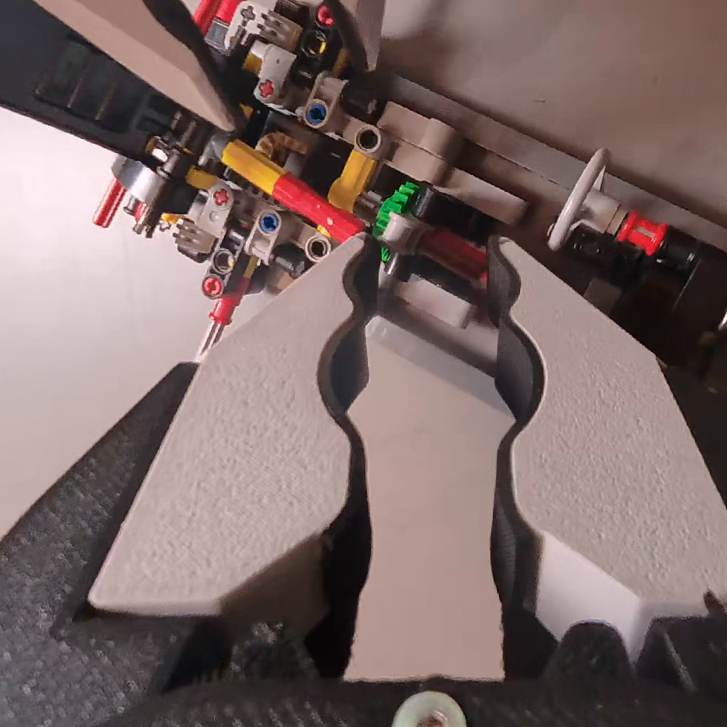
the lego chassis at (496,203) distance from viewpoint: 166mm
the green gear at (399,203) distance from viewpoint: 157mm
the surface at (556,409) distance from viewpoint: 86mm
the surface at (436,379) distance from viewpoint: 195mm
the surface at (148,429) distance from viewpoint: 88mm
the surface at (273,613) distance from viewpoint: 71mm
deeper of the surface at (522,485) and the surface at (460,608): The surface at (460,608)
